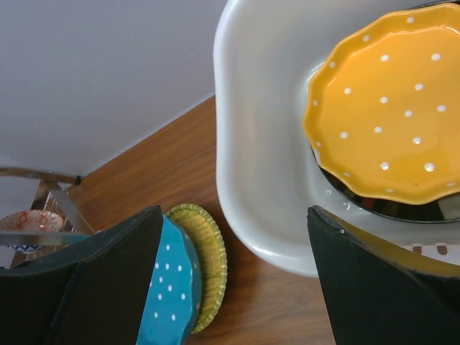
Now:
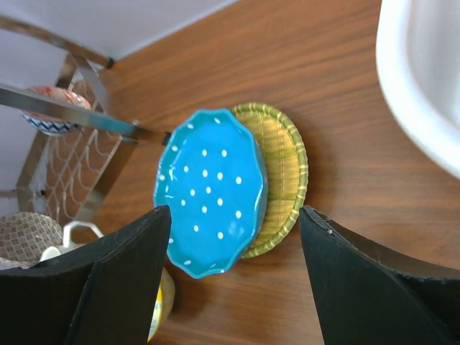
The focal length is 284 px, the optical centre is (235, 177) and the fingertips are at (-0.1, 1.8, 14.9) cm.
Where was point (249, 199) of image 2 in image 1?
[188, 283]
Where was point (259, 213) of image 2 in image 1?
[194, 294]
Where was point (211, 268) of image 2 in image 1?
out of view
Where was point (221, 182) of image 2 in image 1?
[168, 271]
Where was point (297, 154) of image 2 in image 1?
[217, 240]
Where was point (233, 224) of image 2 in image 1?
[180, 305]
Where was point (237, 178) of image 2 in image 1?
[179, 266]
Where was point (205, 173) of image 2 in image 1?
[157, 266]
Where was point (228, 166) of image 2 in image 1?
[171, 257]
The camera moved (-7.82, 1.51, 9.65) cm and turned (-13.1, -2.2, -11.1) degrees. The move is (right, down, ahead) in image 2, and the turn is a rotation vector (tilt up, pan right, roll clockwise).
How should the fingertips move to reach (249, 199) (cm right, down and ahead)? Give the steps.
In image 1: (188, 283)
Lens distortion: small
With the camera's turn undone = (188, 283) rotated by (13.1, 2.2, 11.1) degrees = (189, 205)
Parallax in x = 189 − 249 = -60 px
Pixels from centre = 189 − 235 = -46 px
Depth = (focal length × move right − pixels from centre × move ahead) ÷ parallax = (284 × (-7.82) − (-46) × 9.65) ÷ (-60) = (-2220.88 − (-443.9)) ÷ (-60) = -1776.98 ÷ (-60) = 29.6 cm
Right of the camera = (x − centre x) × depth ÷ focal length = (249 − 235) × 29.6 ÷ 284 = 1.5 cm
Down from the camera = (y − centre y) × depth ÷ focal length = (199 − 177) × 29.6 ÷ 284 = 2.3 cm
From the fingertips = (right, down, depth) − fingertips = (1.5, 2.3, 29.6) − (-0.1, 1.8, 14.9) = (1.6, 0.5, 14.7) cm
Between the fingers? no
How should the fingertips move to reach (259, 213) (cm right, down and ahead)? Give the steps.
In image 1: (194, 294)
Lens distortion: small
With the camera's turn undone = (194, 294) rotated by (13.1, 2.2, 11.1) degrees = (193, 215)
Parallax in x = 193 − 259 = -66 px
Pixels from centre = 193 − 235 = -42 px
Depth = (focal length × move right − pixels from centre × move ahead) ÷ parallax = (284 × (-7.82) − (-42) × 9.65) ÷ (-66) = (-2220.88 − (-405.3)) ÷ (-66) = -1815.58 ÷ (-66) = 27.5 cm
Right of the camera = (x − centre x) × depth ÷ focal length = (259 − 235) × 27.5 ÷ 284 = 2.3 cm
Down from the camera = (y − centre y) × depth ÷ focal length = (213 − 177) × 27.5 ÷ 284 = 3.5 cm
From the fingertips = (right, down, depth) − fingertips = (2.3, 3.5, 27.5) − (-0.1, 1.8, 14.9) = (2.4, 1.7, 12.6) cm
Between the fingers? no
